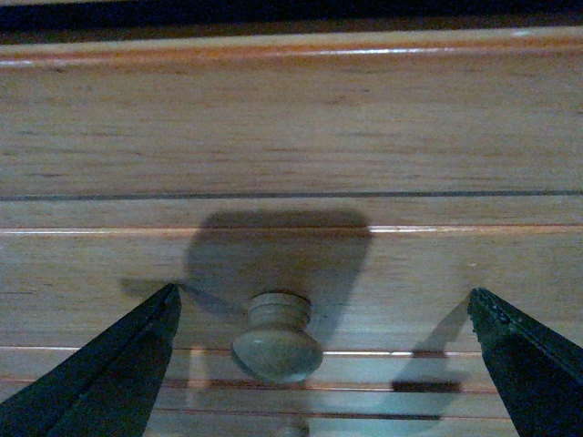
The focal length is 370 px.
Using the gripper's own axes, the move from the fingertips to the knob at (276, 344) is 13 mm left, 0 mm down and 15 mm back.
